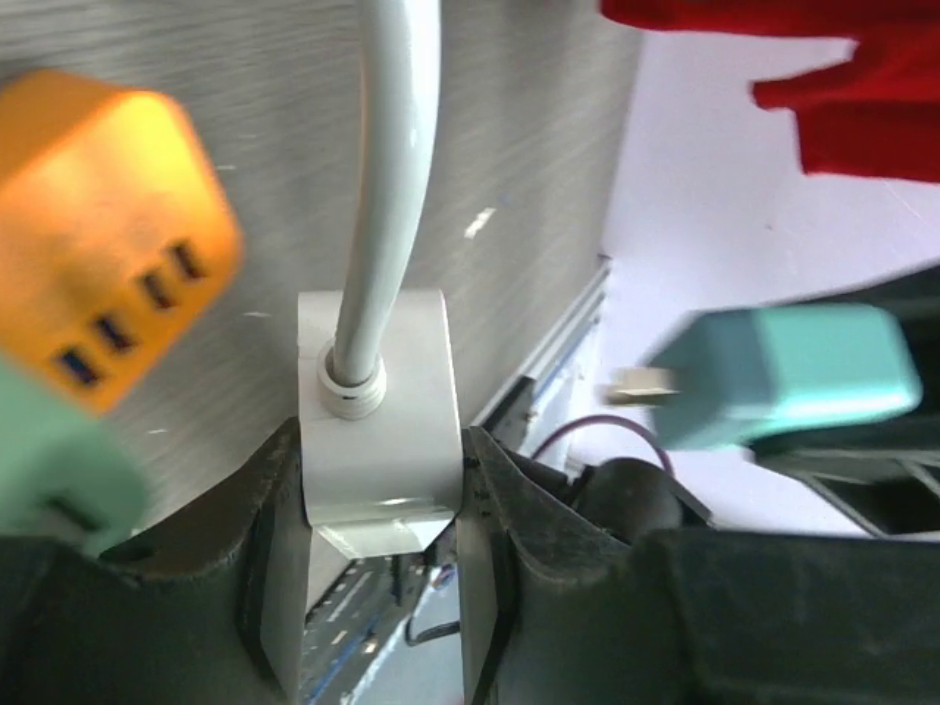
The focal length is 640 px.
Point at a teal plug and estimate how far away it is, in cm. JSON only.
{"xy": [782, 367], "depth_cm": 13.8}
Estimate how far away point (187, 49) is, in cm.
15.4
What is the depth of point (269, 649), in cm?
9.1
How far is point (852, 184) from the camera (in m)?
0.50
